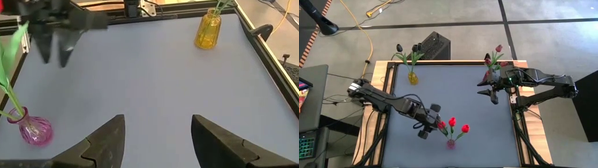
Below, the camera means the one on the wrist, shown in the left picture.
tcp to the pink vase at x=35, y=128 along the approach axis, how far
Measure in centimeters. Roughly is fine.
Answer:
24
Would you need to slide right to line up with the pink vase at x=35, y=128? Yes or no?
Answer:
no
